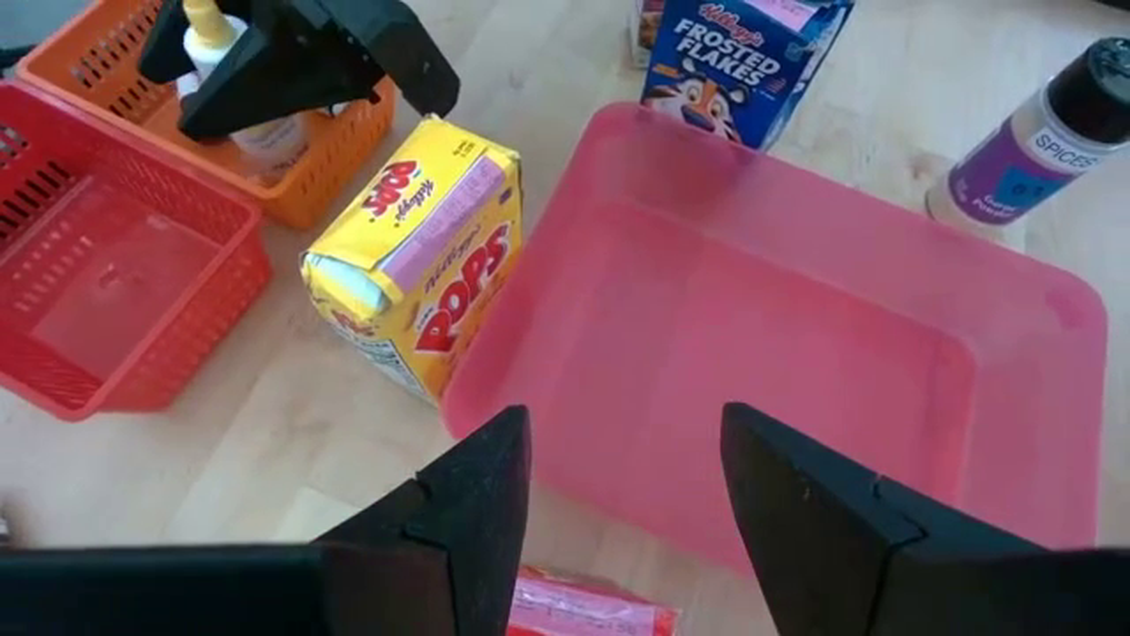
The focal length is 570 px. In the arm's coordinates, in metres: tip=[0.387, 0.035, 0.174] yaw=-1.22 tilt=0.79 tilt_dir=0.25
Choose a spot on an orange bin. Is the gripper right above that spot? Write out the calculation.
Orange bin: at (80, 64)
Going straight down, the gripper lands at: (553, 521)
Offset right in the picture ~ -0.251 m
Offset up in the picture ~ 0.213 m
Picture right, in the arm's axes = (cos(yaw), sin(yaw)) = (cos(-1.22), sin(-1.22)) = (0.344, -0.939)
Picture up, in the arm's axes = (-sin(yaw), cos(yaw)) = (0.939, 0.344)
Move = offset right * picture right + offset up * picture up = -0.251 * (0.344, -0.939) + 0.213 * (0.939, 0.344) = (0.114, 0.309) m
Target = tip + move = (0.387, 0.035) + (0.114, 0.309) = (0.501, 0.344) m
Distance to move = sqrt(0.114**2 + 0.309**2) = 0.329 m
Lined up (within 0.02 m)? 0.329 >= 0.02, so no
